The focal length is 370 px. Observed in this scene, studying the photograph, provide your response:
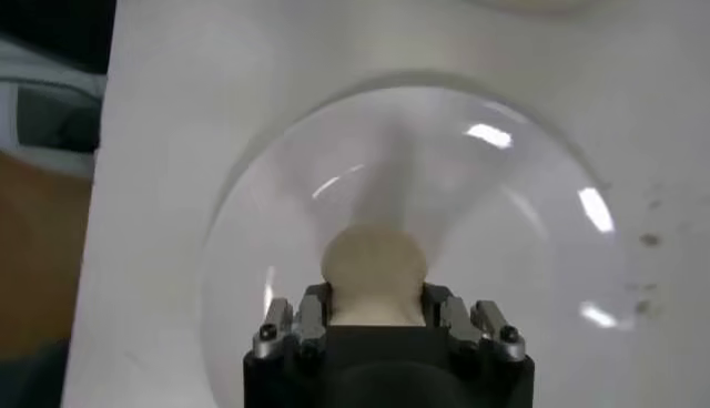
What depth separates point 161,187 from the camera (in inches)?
10.92

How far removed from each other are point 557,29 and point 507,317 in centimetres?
23.7

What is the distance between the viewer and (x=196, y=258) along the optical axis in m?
0.28

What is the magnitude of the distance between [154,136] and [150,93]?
33 millimetres

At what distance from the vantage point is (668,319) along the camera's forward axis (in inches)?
11.94

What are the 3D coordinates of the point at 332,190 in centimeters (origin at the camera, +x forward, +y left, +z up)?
(27.8, 2.0, 1.4)

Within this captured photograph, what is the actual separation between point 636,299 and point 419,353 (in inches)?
10.03

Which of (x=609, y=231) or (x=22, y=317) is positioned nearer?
(x=609, y=231)

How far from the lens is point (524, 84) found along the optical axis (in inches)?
11.64

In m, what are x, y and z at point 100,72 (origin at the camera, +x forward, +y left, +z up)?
(0.782, 0.555, 0.291)

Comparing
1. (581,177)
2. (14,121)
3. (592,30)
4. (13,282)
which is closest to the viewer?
(581,177)

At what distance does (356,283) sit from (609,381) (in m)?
0.23

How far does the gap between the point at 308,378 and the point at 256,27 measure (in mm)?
257

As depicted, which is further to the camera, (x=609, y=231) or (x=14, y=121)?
(x=14, y=121)

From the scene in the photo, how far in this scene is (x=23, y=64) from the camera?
0.78 metres

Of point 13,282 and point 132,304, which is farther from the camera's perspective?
point 13,282

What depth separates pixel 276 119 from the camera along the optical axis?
0.28 metres

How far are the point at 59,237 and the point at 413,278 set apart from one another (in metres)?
1.19

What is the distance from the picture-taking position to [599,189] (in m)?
0.30

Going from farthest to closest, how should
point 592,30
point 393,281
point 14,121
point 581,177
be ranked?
point 14,121, point 592,30, point 581,177, point 393,281

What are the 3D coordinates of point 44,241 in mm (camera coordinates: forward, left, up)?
(1024, 883, -92)

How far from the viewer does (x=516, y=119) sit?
0.27 m

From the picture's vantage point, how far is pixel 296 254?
0.916 feet
